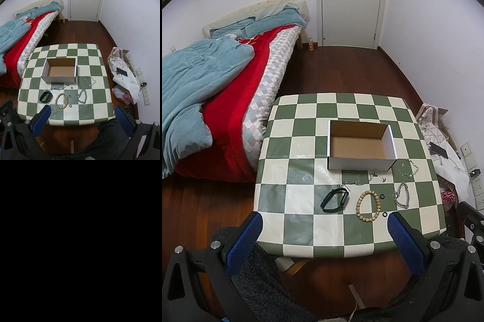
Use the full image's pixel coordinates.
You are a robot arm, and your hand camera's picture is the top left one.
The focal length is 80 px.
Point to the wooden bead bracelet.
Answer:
(62, 101)

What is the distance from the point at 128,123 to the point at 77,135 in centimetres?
73.6

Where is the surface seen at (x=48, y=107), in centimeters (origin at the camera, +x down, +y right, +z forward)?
(3.9, -4.5, 9.7)

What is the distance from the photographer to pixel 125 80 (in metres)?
0.664

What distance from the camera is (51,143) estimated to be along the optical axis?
53.5 centimetres

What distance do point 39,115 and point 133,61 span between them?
1027 millimetres

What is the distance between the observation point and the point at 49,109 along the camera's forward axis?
0.328 ft

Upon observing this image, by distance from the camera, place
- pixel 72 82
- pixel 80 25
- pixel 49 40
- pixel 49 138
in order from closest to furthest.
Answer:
pixel 72 82
pixel 49 138
pixel 49 40
pixel 80 25

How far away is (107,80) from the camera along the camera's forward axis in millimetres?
417

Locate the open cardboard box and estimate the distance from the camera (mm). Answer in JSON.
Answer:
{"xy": [58, 79], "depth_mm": 360}

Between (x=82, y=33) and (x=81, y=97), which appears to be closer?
(x=81, y=97)

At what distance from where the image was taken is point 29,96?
0.352 metres

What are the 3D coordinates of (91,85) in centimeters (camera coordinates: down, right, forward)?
(2.7, 6.1, 39.8)

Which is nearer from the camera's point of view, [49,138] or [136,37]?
[49,138]

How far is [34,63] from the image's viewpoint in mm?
452

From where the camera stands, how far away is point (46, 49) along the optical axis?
51.3cm

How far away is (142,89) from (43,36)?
1915mm

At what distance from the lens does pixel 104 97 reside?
1.218ft

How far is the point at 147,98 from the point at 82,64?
725 mm
